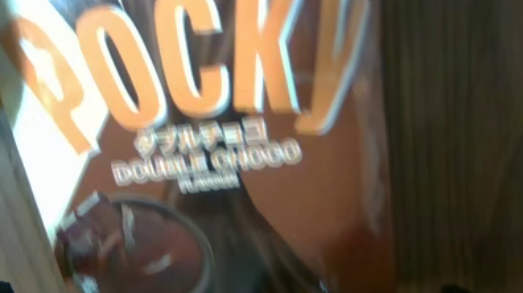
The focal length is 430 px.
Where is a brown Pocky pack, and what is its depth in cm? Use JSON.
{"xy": [180, 28], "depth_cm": 6.9}
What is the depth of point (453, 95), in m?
0.11
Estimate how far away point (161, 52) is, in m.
0.07
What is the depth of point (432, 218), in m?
0.12
